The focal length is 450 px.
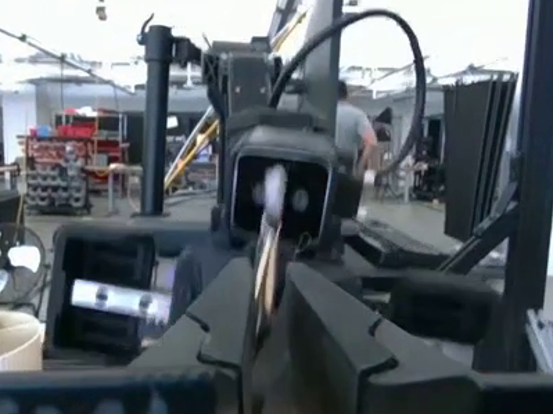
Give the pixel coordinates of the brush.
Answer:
(265, 297)

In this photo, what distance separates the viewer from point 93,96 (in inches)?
191.55

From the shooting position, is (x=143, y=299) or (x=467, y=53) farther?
(x=467, y=53)

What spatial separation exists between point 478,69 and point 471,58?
0.496 ft

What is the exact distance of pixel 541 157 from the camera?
540 millimetres

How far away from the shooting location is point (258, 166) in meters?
0.199

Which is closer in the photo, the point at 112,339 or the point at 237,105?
the point at 112,339

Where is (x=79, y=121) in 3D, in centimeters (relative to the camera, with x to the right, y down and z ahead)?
(-217.6, -94.9, 475.2)

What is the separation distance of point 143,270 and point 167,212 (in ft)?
2.502

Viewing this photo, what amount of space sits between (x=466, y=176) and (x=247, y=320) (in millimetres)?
4144

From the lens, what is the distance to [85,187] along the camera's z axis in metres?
4.764

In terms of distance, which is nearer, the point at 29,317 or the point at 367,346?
the point at 367,346

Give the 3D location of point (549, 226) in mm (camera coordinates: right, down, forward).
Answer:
(314, 22, 548)

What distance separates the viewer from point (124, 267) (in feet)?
0.632

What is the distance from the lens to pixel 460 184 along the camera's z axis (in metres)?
3.941

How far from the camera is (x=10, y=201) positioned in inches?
141.07

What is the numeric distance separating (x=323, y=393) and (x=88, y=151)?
519.3cm

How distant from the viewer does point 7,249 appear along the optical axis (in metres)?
2.819
